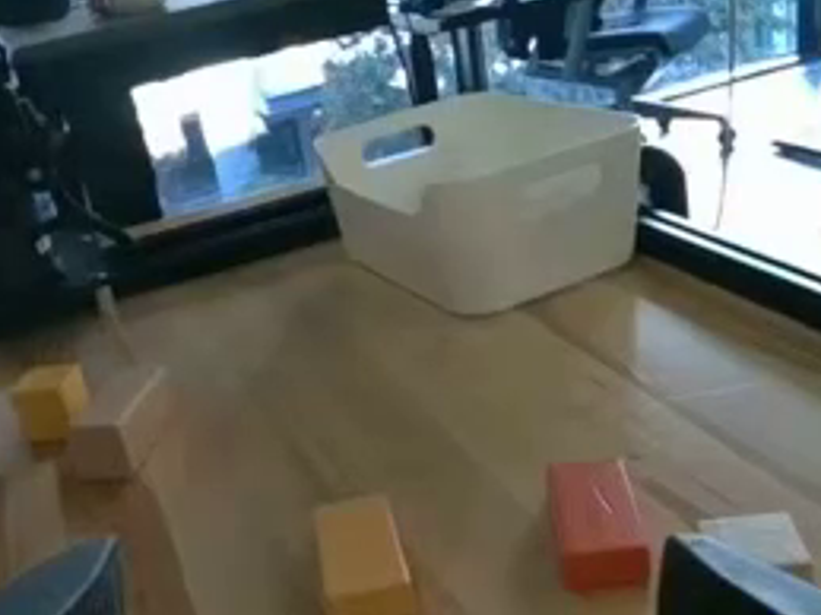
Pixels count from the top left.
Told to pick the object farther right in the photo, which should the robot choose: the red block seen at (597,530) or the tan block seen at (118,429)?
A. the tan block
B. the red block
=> B
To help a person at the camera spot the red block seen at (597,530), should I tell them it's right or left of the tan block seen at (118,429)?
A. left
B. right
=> B
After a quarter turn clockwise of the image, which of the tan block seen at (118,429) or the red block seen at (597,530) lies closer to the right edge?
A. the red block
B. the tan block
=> B
